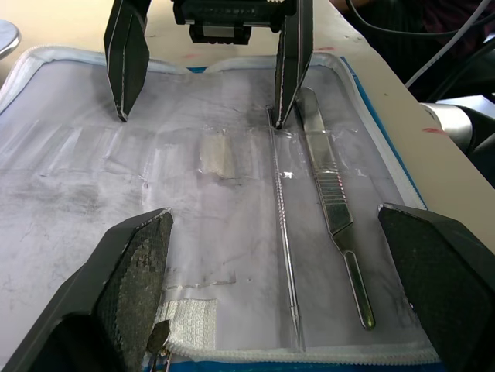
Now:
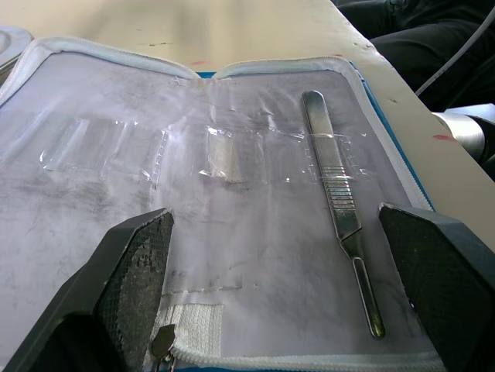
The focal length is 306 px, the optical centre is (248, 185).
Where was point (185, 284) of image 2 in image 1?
[179, 280]
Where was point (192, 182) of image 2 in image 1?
[185, 179]
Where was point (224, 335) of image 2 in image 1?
[219, 330]
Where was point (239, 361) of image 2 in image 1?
[234, 355]
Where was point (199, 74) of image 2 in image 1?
[190, 69]
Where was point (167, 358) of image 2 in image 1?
[163, 353]
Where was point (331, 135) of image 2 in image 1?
[323, 131]
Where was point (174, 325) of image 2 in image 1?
[169, 321]
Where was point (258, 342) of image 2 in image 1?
[252, 335]
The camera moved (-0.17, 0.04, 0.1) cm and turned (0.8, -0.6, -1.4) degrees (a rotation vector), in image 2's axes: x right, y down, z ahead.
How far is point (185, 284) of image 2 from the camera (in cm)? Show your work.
Same point in image 1: (179, 280)
Lens distortion: small
Corrected for the turn = (179, 280) rotated by (-0.8, 0.6, 1.4) degrees = (180, 283)
Parallax in x = 180 - 185 = -5 px, too small to triangulate
Depth ≈ 8.6 cm
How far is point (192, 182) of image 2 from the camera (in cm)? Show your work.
Same point in image 1: (185, 179)
Lens distortion: small
Corrected for the turn = (185, 179) rotated by (-0.8, 0.6, 1.4) degrees = (188, 182)
Parallax in x = 188 - 192 = -4 px, too small to triangulate
Depth ≈ 11.4 cm
